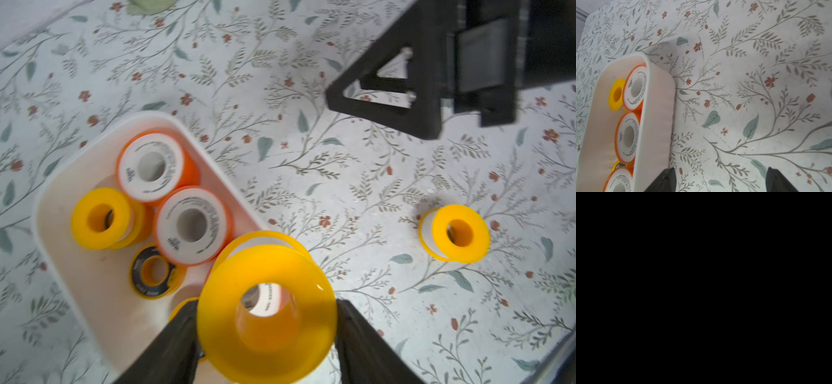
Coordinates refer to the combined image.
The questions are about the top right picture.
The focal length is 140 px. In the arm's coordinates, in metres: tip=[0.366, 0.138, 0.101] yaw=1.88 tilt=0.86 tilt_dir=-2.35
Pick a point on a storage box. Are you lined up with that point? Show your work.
Storage box: pixel (655, 126)
Spot straight below the gripper: (756, 161)
Offset right in the image: about -0.130 m
Offset up in the image: about 0.037 m
Image right, in the arm's axes = (cos(yaw), sin(yaw)) = (cos(1.88), sin(1.88)) = (-0.304, 0.953)
Image up, in the arm's axes = (-sin(yaw), cos(yaw)) = (-0.953, -0.304)
Move = offset right * image right + offset up * image up = -0.130 * (-0.304, 0.953) + 0.037 * (-0.953, -0.304) = (0.004, -0.135) m
Goal = tip + move = (0.366, 0.138) + (0.004, -0.135) = (0.370, 0.003) m
Length of the move = sqrt(0.004^2 + (-0.135)^2) = 0.135 m
Lined up (within 0.02 m)? 0.135 >= 0.02, so no
